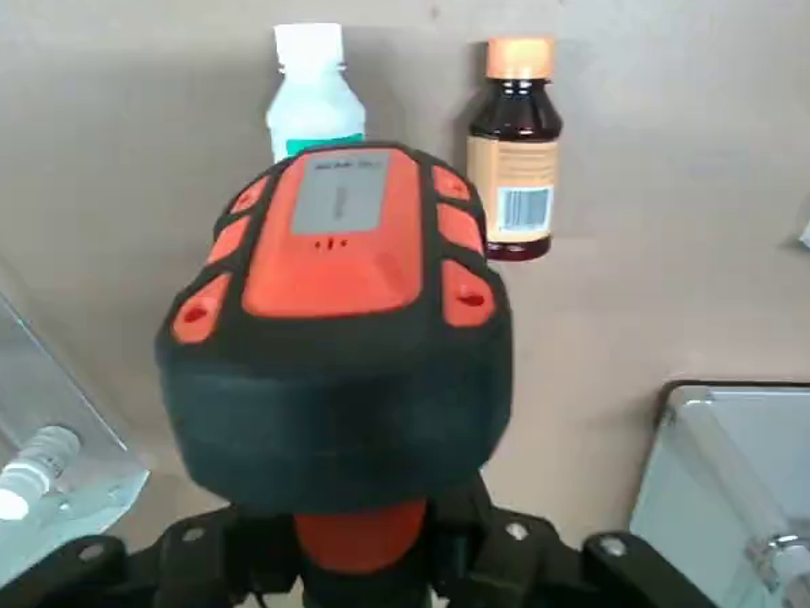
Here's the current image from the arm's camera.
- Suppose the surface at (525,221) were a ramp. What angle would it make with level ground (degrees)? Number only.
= 5
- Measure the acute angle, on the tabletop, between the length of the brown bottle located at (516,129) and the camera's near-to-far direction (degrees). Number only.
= 3
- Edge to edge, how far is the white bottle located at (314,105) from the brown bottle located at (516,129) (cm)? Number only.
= 4.8
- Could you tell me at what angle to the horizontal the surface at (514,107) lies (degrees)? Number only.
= 27
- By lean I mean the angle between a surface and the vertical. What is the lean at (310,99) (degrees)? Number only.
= 62
